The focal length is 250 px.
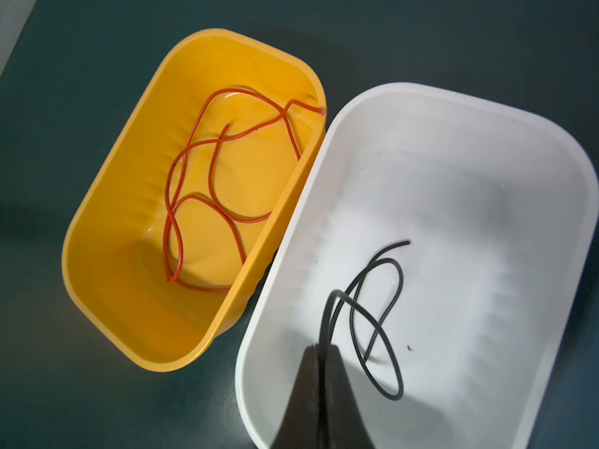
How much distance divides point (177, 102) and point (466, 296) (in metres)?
0.30

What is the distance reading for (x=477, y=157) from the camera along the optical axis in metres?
0.18

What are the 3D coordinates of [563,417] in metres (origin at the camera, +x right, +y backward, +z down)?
(0.183, -0.162, 0.126)

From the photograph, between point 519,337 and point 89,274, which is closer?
point 519,337

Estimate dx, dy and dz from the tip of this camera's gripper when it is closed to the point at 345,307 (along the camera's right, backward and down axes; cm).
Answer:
(3.3, -12.1, 1.9)

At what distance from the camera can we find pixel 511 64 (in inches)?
8.00

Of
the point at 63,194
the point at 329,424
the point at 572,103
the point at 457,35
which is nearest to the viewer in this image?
the point at 329,424

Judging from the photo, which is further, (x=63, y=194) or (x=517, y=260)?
(x=63, y=194)

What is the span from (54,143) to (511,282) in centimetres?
52.9

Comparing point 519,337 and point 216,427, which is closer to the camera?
point 519,337

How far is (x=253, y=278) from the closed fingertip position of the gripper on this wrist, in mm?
115

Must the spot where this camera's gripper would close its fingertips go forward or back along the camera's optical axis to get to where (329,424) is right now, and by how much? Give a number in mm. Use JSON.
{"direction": "back", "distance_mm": 34}

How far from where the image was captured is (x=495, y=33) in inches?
8.31

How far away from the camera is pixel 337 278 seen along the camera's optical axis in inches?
8.67

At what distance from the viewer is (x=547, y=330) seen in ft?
0.41

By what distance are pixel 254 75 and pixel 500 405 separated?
0.30 metres

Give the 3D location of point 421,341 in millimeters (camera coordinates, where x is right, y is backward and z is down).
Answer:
(98, -195, 87)

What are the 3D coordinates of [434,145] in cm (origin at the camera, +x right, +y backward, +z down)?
(11.1, -19.6, -6.1)

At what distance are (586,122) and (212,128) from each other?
34.0cm

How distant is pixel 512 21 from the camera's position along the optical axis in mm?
208

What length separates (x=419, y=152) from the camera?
0.21 m

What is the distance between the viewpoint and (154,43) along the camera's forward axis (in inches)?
13.18

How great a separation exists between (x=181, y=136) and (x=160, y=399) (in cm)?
24.4

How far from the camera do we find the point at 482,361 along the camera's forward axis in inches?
6.72

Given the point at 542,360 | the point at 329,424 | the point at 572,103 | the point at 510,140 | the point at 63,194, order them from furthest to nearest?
the point at 63,194, the point at 572,103, the point at 510,140, the point at 542,360, the point at 329,424

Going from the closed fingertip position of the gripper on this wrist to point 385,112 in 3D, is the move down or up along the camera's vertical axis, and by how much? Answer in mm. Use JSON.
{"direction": "up", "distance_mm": 126}

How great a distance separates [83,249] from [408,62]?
0.34m
